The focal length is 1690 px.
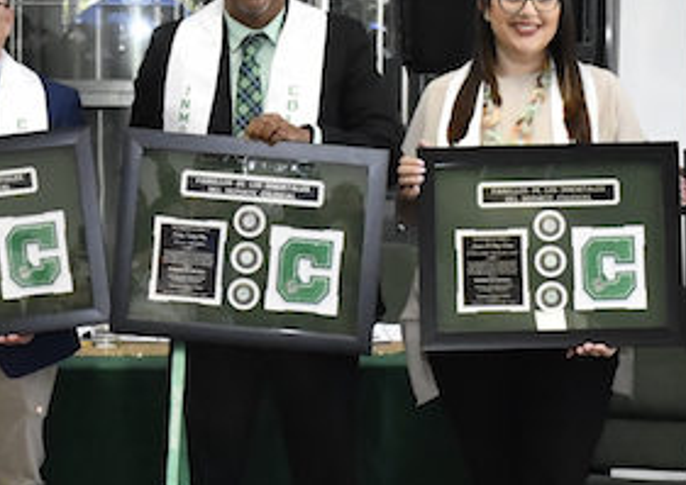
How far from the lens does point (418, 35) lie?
6.30 m

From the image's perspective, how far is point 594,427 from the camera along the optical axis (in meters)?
3.55

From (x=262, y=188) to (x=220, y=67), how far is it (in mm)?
328

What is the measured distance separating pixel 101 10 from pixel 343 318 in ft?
24.4

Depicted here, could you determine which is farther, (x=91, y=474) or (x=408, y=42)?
(x=408, y=42)

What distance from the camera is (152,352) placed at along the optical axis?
14.0 feet

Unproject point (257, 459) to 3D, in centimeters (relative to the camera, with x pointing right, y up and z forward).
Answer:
(-21, -54, 417)

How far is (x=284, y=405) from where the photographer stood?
12.0ft

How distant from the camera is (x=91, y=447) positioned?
4109 millimetres

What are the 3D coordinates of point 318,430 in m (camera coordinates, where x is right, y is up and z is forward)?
(-0.05, -0.41, 3.65)

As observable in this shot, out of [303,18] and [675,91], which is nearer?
[303,18]

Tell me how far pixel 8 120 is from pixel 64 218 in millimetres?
293

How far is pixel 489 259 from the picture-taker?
3501 mm

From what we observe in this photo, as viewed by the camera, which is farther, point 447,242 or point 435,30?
point 435,30

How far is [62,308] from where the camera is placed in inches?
138

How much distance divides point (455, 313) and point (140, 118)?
0.84 meters

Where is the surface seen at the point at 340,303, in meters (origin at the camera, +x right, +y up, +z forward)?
(-0.01, -0.13, 3.51)

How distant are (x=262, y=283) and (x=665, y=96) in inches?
164

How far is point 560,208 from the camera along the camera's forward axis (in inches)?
138

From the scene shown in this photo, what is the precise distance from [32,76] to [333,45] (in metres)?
0.67

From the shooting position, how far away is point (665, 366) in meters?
4.44

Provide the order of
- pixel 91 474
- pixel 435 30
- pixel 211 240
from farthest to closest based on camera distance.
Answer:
pixel 435 30 → pixel 91 474 → pixel 211 240

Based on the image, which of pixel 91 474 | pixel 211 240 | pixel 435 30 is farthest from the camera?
pixel 435 30
